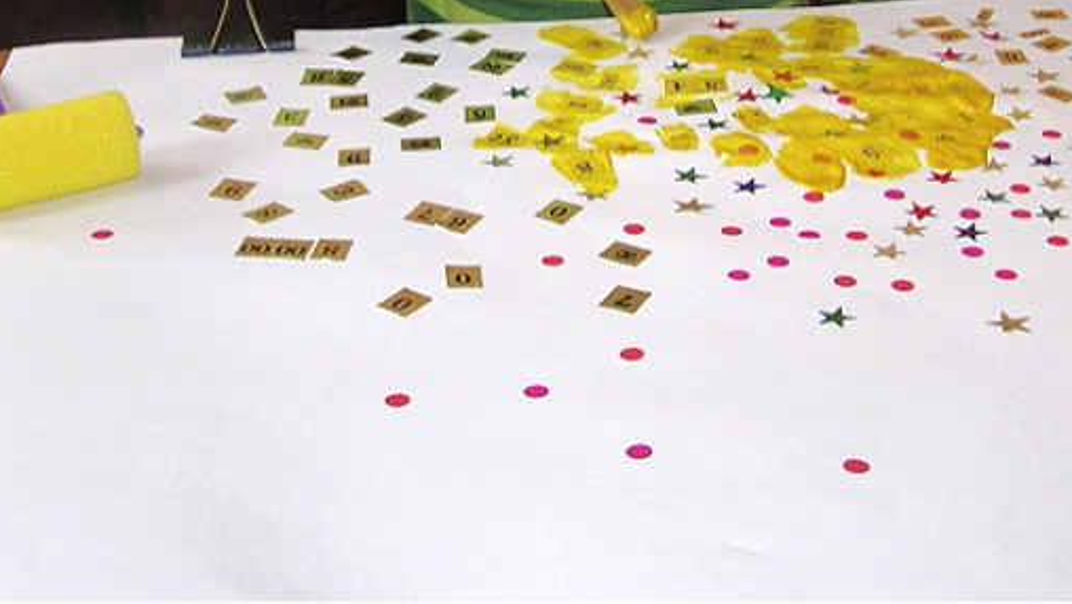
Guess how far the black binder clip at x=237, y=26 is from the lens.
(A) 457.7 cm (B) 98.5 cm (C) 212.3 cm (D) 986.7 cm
(B)

